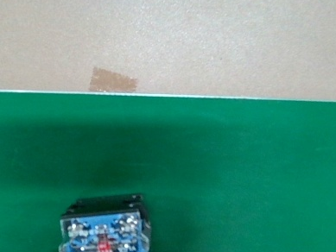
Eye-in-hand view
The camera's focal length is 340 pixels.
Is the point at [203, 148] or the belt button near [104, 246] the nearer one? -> the belt button near [104, 246]
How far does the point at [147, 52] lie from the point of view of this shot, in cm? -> approx. 21.5 centimetres
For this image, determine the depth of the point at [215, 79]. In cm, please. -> approx. 21.9 centimetres
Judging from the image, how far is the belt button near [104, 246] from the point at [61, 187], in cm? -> approx. 3.9 centimetres
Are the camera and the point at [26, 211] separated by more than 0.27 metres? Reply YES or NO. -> NO
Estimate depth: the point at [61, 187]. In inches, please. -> approx. 5.9 inches
